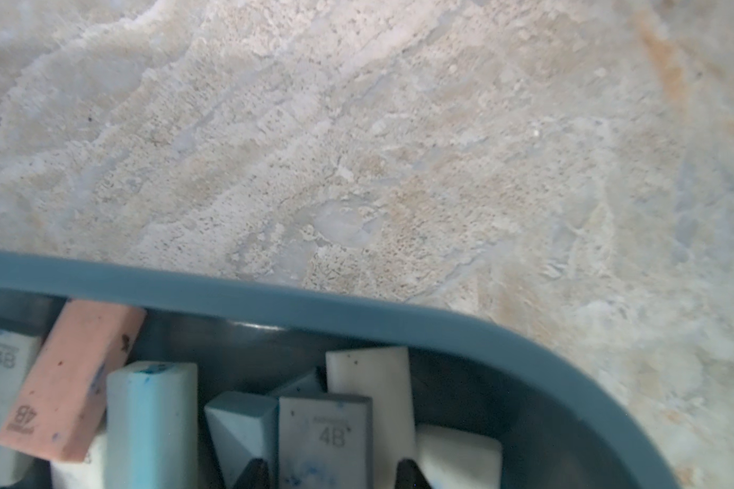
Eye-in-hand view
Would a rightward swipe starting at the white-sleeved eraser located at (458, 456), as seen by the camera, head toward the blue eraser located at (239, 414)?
no
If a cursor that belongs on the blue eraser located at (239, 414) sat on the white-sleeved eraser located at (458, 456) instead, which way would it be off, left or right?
right
